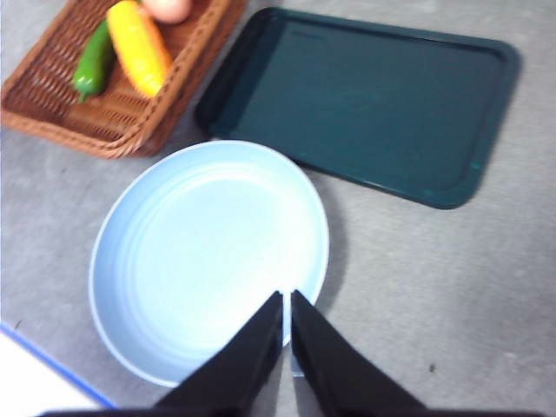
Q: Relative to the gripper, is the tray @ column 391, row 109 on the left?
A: No
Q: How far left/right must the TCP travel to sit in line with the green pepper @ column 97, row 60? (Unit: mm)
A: About 200 millimeters left.
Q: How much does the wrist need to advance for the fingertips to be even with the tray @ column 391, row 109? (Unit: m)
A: Approx. 0.246 meters.
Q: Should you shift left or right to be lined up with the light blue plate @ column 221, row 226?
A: The answer is left.
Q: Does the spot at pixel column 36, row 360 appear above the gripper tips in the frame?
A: No.
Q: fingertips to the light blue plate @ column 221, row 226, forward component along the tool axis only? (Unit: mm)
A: The light blue plate @ column 221, row 226 is 208 millimeters ahead.
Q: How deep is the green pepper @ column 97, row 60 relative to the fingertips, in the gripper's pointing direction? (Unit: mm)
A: Looks like 346 millimeters.
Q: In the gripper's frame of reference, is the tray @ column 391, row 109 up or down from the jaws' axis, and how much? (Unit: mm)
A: In the end effector's frame, the vertical correction needed to align with the tray @ column 391, row 109 is 28 millimeters up.
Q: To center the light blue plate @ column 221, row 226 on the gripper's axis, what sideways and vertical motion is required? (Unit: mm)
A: It's 56 millimeters left and 67 millimeters down in the gripper's frame.
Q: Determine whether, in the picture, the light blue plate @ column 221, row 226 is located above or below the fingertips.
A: The light blue plate @ column 221, row 226 appears above the fingertips in the picture.
